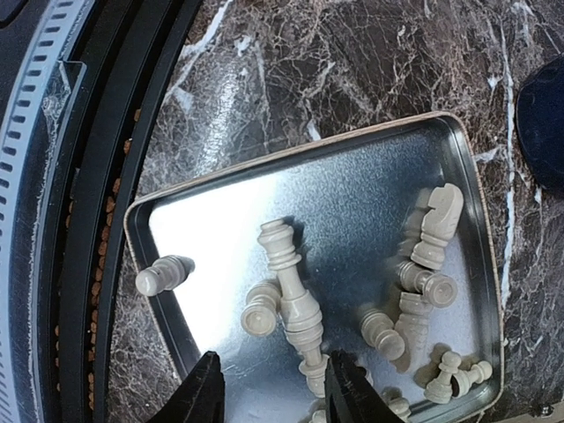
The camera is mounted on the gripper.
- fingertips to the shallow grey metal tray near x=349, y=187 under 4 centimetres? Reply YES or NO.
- NO
